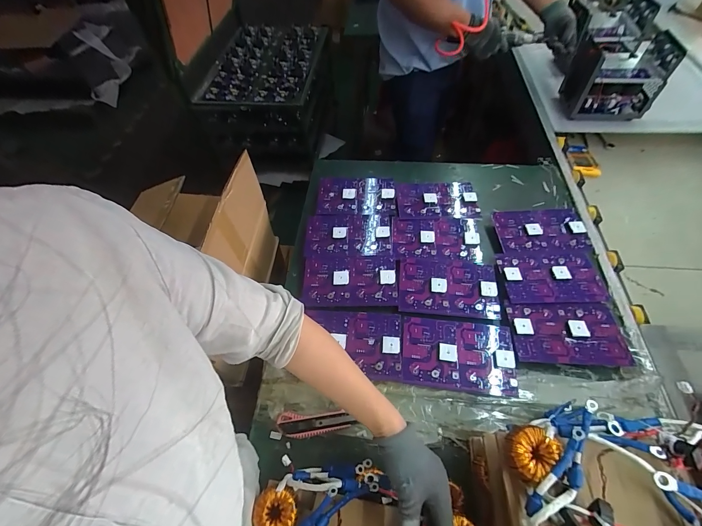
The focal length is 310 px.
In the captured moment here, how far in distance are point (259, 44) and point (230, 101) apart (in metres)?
0.515

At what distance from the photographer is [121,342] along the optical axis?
228 mm

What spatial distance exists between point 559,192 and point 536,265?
0.294 meters

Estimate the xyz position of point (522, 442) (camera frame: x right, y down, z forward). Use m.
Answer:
(0.201, 0.210, 0.363)

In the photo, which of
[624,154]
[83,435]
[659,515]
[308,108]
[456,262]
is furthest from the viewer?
[308,108]

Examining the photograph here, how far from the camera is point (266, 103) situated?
1.411 metres

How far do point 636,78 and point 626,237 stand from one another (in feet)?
1.522

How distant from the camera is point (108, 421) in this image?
21.0cm

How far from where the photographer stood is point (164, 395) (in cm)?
25.0

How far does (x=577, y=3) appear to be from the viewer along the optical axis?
40.95 inches

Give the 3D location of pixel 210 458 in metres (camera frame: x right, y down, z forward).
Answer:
(-0.125, 0.175, 0.278)

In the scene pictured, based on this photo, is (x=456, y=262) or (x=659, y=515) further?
(x=456, y=262)

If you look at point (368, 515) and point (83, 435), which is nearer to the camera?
point (83, 435)

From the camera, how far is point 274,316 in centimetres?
38.8

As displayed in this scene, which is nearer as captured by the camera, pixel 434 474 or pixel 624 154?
pixel 434 474

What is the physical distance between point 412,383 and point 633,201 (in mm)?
907

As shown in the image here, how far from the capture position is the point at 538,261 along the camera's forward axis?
0.674 meters

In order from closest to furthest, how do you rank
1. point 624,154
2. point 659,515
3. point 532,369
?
point 659,515 → point 532,369 → point 624,154

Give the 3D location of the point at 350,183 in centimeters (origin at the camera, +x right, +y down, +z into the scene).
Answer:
(-0.1, -21.2, 82.6)

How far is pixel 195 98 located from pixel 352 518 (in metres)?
1.708

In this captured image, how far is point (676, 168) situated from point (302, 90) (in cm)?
141.4

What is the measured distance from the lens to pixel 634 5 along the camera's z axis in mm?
1078

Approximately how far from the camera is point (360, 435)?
53.2 cm
